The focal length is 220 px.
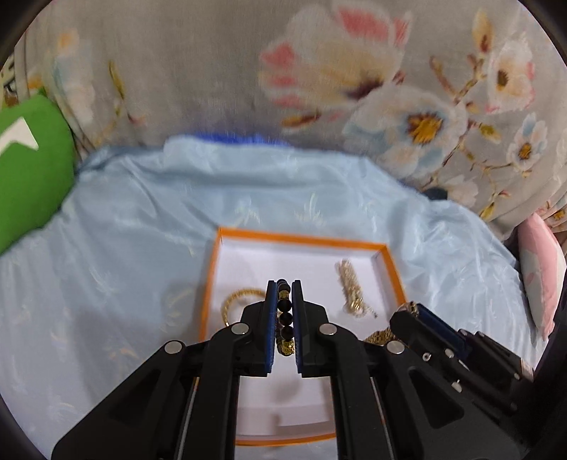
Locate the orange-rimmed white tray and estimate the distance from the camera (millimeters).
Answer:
(302, 241), 244 millimeters

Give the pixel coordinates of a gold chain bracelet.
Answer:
[238, 299]

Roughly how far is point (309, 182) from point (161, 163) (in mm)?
209

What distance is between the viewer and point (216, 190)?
280mm

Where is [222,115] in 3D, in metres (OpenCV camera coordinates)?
(-0.089, -0.166, 0.278)

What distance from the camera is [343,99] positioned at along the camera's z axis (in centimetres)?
25.1

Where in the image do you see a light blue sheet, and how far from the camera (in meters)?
(124, 230), 0.220 meters

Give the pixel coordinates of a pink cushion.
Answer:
(543, 269)

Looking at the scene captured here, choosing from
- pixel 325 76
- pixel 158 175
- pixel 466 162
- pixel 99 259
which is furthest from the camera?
pixel 466 162

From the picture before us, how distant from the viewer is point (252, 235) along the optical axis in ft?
0.77

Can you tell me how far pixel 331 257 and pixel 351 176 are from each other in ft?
0.40

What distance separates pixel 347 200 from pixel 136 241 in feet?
0.91

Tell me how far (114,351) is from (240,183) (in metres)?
0.25

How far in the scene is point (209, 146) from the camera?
271 mm

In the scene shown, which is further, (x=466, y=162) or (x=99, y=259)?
(x=466, y=162)

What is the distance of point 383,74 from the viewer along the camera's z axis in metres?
0.21

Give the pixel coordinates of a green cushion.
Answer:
(28, 170)

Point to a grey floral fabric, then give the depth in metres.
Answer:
(284, 70), 0.220 metres

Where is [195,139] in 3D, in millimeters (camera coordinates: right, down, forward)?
(-120, -123, 263)

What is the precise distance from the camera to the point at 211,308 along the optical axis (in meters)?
0.19

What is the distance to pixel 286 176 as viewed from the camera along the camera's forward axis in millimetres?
283

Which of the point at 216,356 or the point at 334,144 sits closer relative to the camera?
the point at 216,356

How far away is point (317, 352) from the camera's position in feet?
0.23
